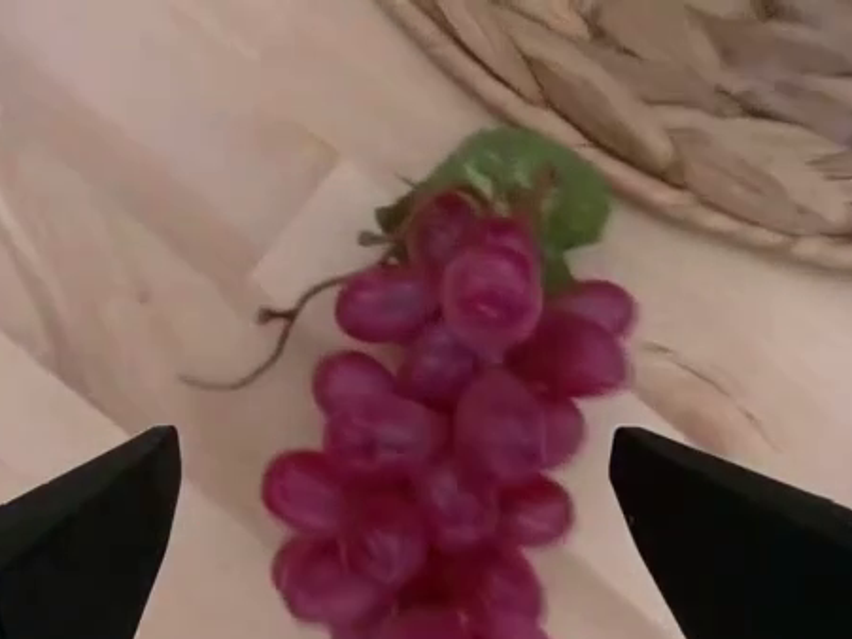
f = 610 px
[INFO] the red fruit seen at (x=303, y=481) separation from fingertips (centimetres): 2.5
